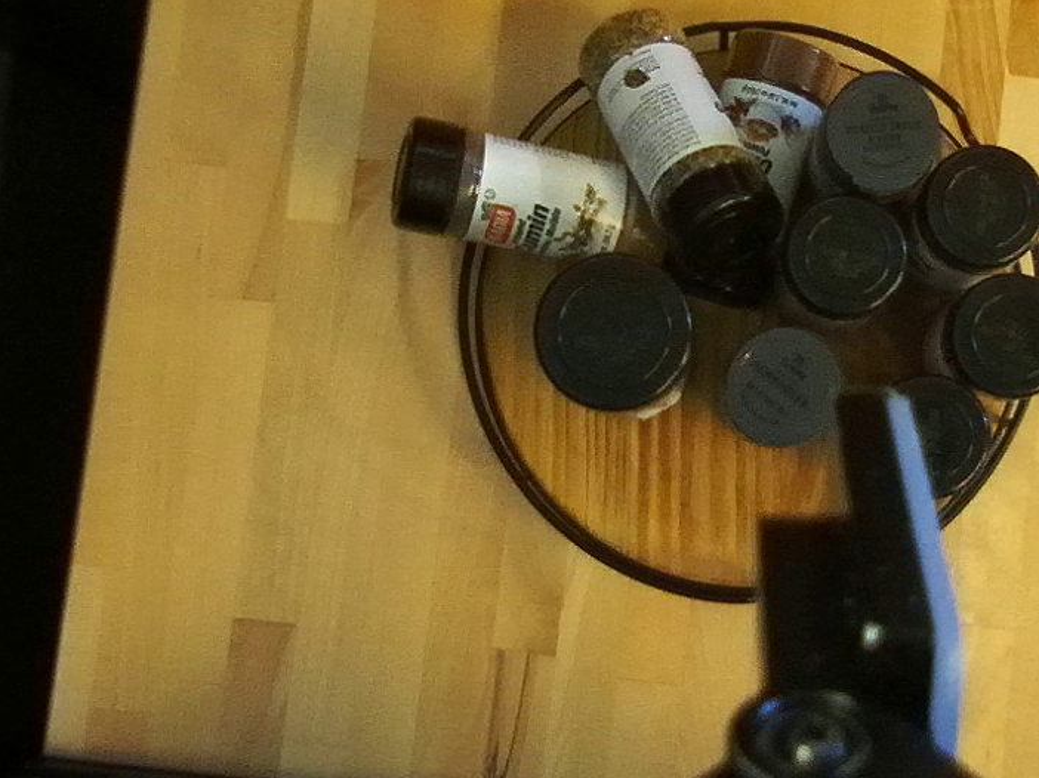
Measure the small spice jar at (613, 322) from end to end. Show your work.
Physical size ≈ 5.4 cm
Edge pixels: (600, 410), (625, 254)
Size in the image = √((625 - 600)² + (410 - 254)²) = 158 px
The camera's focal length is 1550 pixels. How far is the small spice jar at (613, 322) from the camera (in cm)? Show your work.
Depth = focal length × physical size / size in the image = 1550 × 5.4 / 158 = 53.0 cm
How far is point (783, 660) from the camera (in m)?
0.119
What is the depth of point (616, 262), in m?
0.533
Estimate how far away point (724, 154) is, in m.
0.572
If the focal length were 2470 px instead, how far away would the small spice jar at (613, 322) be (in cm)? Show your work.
Depth = focal length × physical size / size in the image = 2470 × 5.4 / 158 = 84.4 cm
